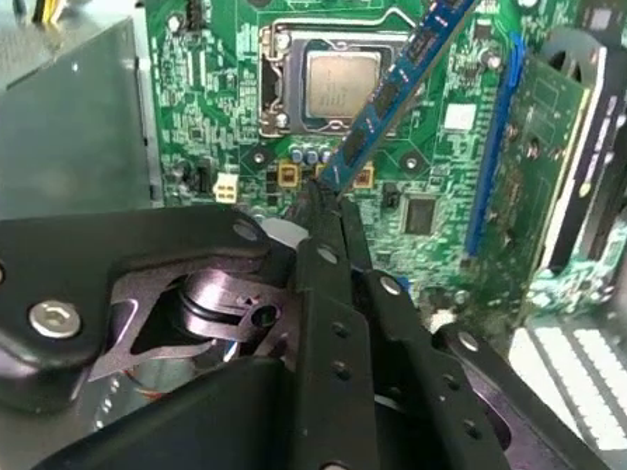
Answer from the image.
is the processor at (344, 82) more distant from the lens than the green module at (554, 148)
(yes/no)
yes
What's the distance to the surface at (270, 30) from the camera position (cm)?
24.4
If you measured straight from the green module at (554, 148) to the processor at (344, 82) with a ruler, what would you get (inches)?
3.7
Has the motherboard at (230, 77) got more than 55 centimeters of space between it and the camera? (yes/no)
no
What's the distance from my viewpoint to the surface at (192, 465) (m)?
0.066
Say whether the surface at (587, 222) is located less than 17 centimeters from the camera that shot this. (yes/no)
no
